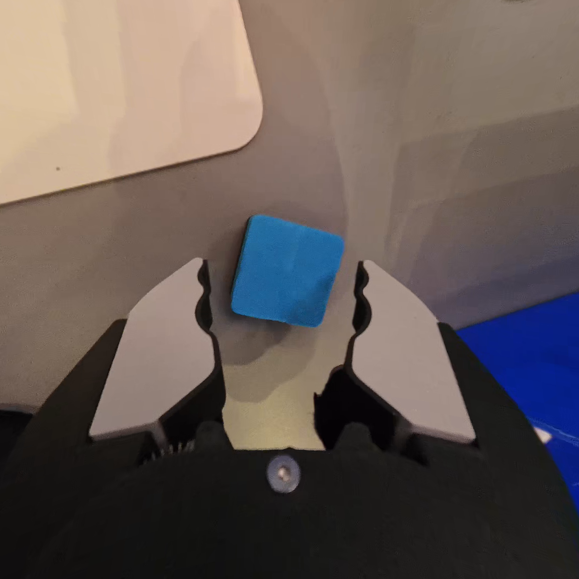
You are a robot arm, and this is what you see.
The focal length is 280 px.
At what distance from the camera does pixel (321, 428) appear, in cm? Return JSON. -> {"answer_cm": 19.2}
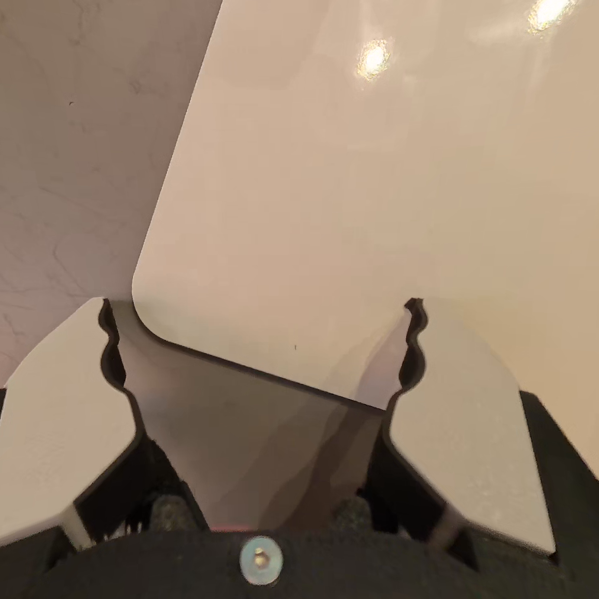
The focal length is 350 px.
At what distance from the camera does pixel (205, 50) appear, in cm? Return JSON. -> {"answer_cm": 14.1}
